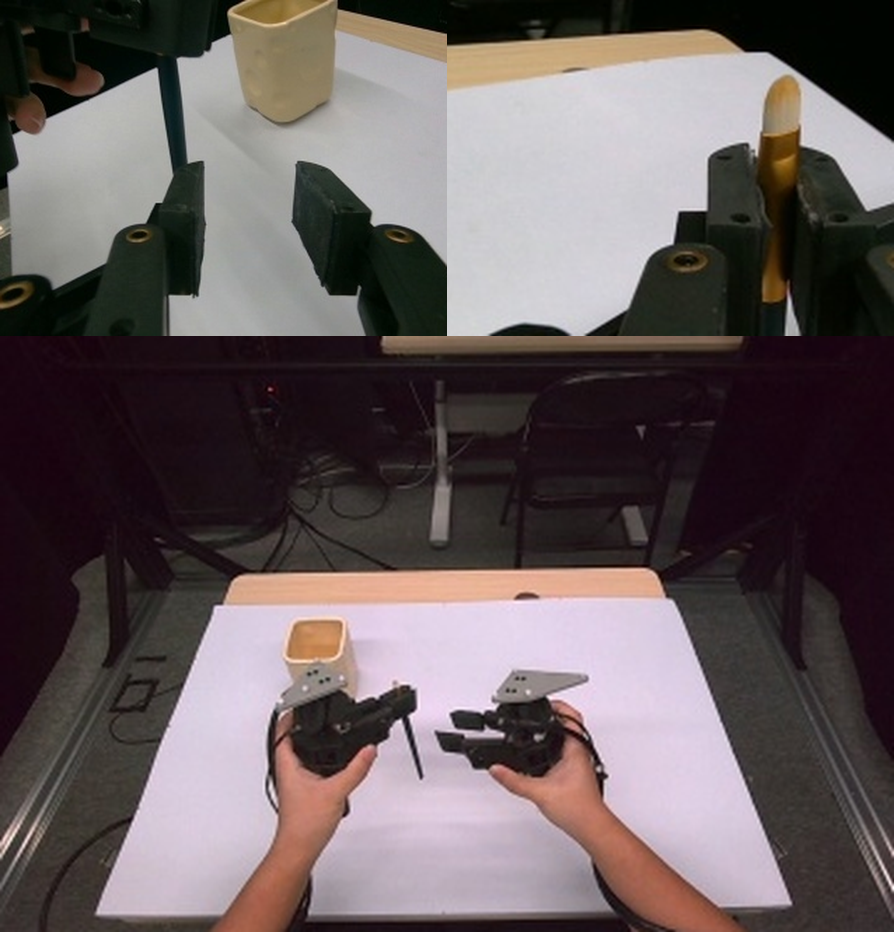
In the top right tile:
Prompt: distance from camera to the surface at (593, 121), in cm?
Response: 41.6

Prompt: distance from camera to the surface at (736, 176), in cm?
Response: 10.0

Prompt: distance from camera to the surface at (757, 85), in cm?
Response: 54.3

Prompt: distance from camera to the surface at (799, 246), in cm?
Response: 9.2

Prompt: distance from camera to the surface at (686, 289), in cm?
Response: 6.9

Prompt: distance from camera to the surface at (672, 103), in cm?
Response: 46.8

